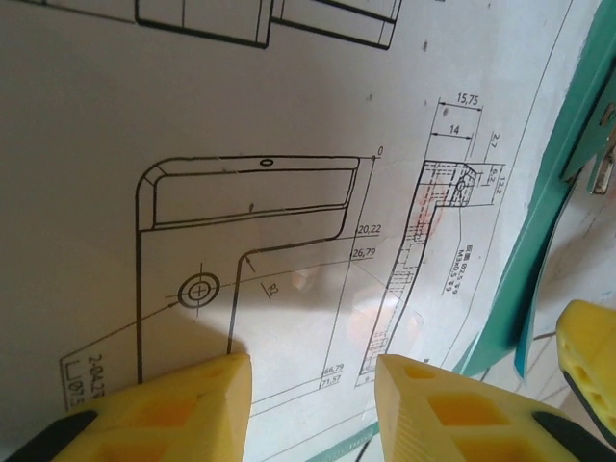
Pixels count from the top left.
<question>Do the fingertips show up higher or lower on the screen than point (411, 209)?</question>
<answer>Lower.</answer>
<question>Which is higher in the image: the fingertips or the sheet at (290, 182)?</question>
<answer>The sheet at (290, 182).</answer>
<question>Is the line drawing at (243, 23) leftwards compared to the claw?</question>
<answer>Yes.</answer>
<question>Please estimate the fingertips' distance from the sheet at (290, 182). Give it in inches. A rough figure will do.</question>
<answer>2 in.</answer>
